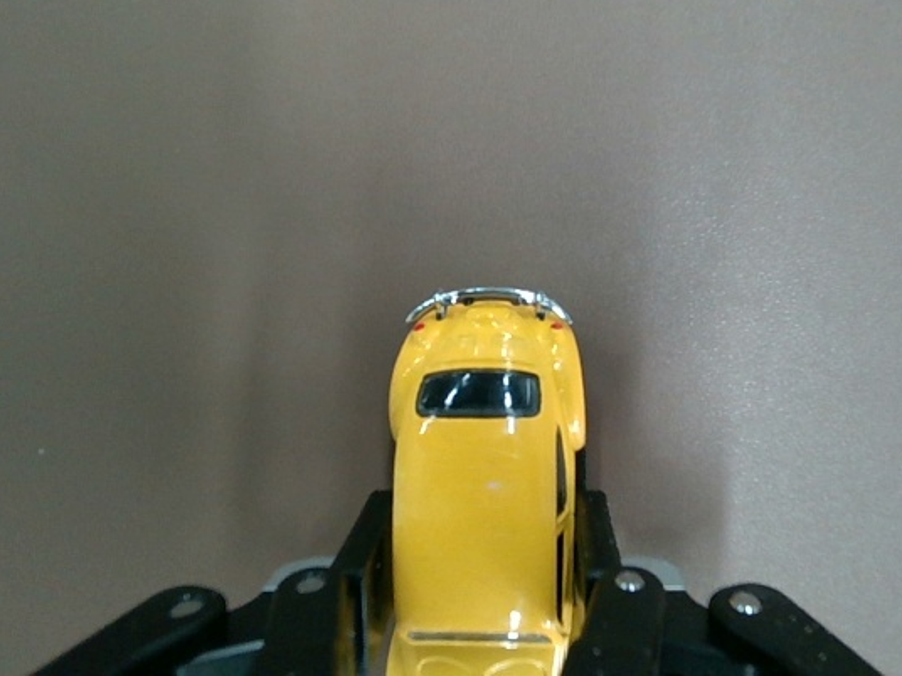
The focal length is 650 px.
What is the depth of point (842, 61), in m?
0.160
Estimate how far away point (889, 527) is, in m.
0.153
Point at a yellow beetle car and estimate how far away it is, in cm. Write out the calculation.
Pixel: (485, 382)
Edges: (394, 481), (575, 482)
Span in pixels = √((575 − 394)² + (482 − 481)²) = 181 px
Actual span ≈ 3.7 cm
Depth = focal length × actual span / span in pixels = 650 × 3.7 / 181 = 13.3 cm
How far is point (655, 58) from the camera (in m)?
0.165
